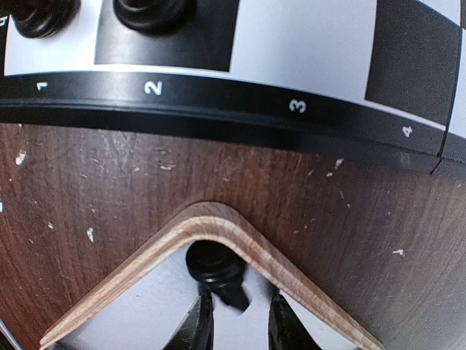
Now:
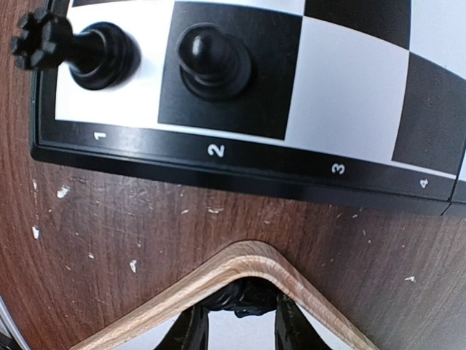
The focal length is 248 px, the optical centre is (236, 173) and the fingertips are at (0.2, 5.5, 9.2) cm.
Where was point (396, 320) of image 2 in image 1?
[384, 299]
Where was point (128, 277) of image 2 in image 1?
[87, 248]
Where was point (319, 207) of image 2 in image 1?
[285, 162]
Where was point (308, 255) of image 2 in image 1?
[277, 220]
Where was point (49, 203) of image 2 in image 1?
[9, 172]
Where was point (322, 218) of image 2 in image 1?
[290, 175]
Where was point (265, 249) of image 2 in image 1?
[224, 211]
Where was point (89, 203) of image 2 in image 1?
[44, 167]
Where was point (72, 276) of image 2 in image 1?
[36, 250]
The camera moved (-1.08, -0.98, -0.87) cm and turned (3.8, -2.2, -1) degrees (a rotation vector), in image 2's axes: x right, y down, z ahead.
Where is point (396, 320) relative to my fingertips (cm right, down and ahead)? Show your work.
In image 1: (384, 299)
Lens distortion: too large to triangulate
Estimated depth ≈ 10.0 cm
Right of the camera ≈ 8.8 cm
Down from the camera ≈ 8.1 cm
Offset = (right, down, depth) - fingertips = (8.8, 8.1, 10.0) - (0.2, 5.5, 9.2) = (8.6, 2.6, 0.8) cm
Between the fingers? no
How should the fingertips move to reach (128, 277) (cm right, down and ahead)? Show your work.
In image 1: (87, 248)
Lens distortion: too large to triangulate
Estimated depth ≈ 9.1 cm
Right of the camera ≈ -4.6 cm
Down from the camera ≈ 4.4 cm
Offset = (right, down, depth) - fingertips = (-4.6, 4.4, 9.1) - (0.2, 5.5, 9.2) = (-4.8, -1.1, -0.1) cm
Between the fingers? maybe
